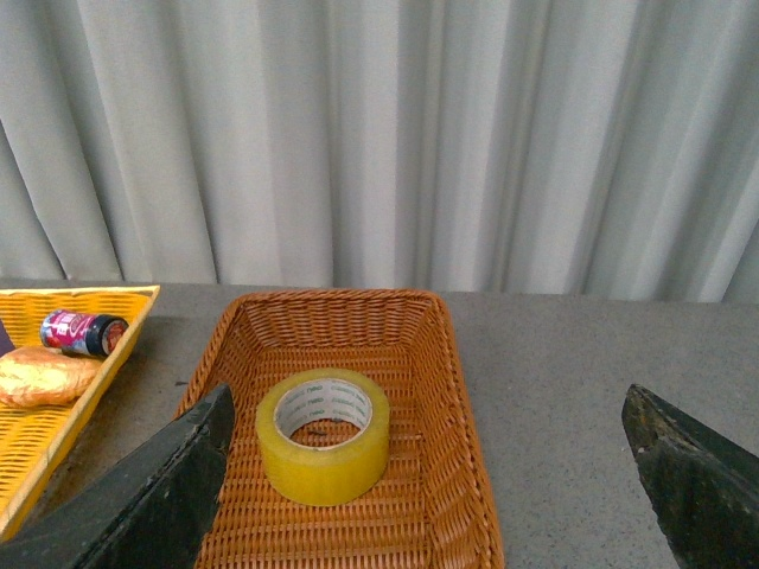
Operator: The yellow tape stays where it is. Does the basket at (428, 516) need to be moved left or right to reach it?
A: right
B: left
Robot: B: left
Operator: The yellow tray at (38, 435) stays where it is. Does the basket at (428, 516) need to be moved left or right to reach it?
A: left
B: right
Robot: A: left
Operator: Is the yellow tape slimmer than 6 cm?
A: Yes
B: No
Robot: B: No
